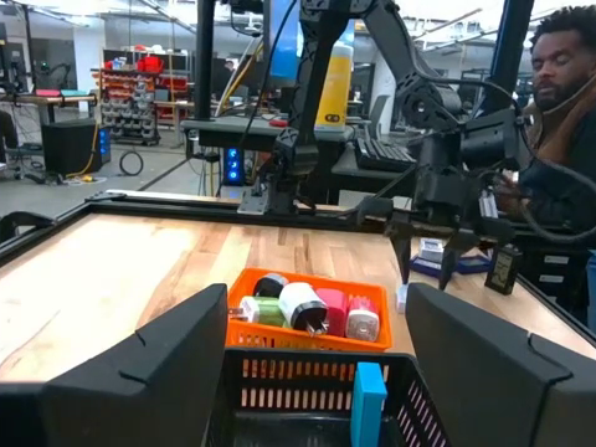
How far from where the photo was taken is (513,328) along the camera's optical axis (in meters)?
0.078

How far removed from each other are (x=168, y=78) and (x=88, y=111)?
0.942 m

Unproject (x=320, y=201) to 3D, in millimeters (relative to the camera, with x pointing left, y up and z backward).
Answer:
(-61, 58, -1088)

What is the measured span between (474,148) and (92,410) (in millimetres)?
537

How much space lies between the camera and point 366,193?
1059mm

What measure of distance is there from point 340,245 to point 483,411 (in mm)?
617

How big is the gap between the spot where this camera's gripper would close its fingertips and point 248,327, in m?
0.238

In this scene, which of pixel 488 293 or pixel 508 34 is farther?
pixel 508 34

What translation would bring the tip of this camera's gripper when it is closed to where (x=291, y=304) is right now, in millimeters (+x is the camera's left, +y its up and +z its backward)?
(12, -49, -232)

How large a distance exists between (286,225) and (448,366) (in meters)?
0.678

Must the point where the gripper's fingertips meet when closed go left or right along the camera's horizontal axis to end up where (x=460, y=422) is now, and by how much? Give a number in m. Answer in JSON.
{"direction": "right", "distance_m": 0.027}

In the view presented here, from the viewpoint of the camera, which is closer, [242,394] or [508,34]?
[242,394]

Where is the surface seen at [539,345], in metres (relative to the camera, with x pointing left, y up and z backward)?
(-0.041, -0.021, -0.070)

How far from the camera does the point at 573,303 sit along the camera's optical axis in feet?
2.637

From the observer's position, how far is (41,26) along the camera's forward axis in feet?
12.831

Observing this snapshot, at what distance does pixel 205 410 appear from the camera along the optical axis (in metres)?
0.085

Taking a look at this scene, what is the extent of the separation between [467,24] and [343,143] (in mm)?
3026

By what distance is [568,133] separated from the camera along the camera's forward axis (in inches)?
34.09

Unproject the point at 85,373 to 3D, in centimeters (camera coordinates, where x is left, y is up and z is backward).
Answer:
(3.2, -2.3, -5.9)

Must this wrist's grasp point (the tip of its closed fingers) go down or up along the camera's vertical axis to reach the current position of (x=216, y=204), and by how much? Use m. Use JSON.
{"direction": "up", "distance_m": 0.058}

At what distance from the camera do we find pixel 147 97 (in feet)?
13.636

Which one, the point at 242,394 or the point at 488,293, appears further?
the point at 488,293

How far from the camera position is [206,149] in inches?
48.80

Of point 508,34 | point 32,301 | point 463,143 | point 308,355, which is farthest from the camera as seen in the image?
point 508,34

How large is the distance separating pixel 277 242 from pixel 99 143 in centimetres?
387.2

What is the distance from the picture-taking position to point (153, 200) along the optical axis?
796 millimetres

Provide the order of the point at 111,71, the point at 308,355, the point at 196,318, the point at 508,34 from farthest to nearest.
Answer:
the point at 111,71 > the point at 508,34 > the point at 308,355 > the point at 196,318
